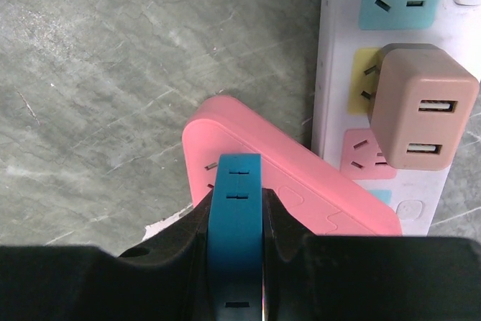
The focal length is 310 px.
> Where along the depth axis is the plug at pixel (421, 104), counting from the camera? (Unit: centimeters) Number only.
11.8
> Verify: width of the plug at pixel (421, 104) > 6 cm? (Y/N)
N
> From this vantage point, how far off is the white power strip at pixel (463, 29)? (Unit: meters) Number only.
0.144
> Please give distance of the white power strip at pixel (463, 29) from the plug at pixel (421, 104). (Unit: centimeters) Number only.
5.8
